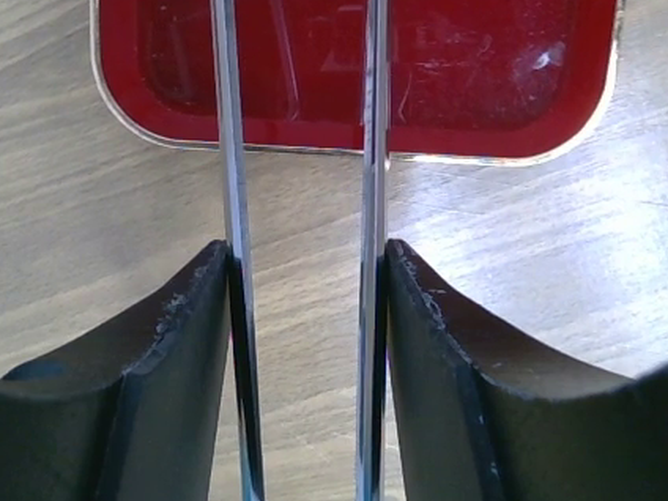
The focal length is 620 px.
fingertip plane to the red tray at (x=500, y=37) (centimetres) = 8.8
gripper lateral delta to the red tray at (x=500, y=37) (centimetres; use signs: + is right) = +6.5
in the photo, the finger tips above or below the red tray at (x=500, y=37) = below
